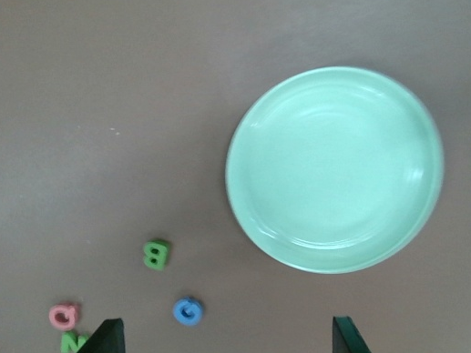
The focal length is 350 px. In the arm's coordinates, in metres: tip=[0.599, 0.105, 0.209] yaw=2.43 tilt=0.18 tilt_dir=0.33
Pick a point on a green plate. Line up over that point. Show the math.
Green plate: at (335, 168)
Where the gripper would land: (256, 201)
Offset right in the picture ≈ 0.078 m
Offset up in the picture ≈ 0.032 m
Picture right, in the arm's axes = (cos(yaw), sin(yaw)) = (cos(2.43), sin(2.43)) = (-0.757, 0.653)
Picture up, in the arm's axes = (-sin(yaw), cos(yaw)) = (-0.653, -0.757)
Move = offset right · picture right + offset up · picture up = 0.078 · (-0.757, 0.653) + 0.032 · (-0.653, -0.757) = (-0.080, 0.027) m
Target = tip + move = (0.599, 0.105) + (-0.080, 0.027) = (0.519, 0.132) m
Length of the move = √((-0.080)² + 0.027²) = 0.084 m
Already lined up (within 0.02 m)? 0.084 ≥ 0.02, so no
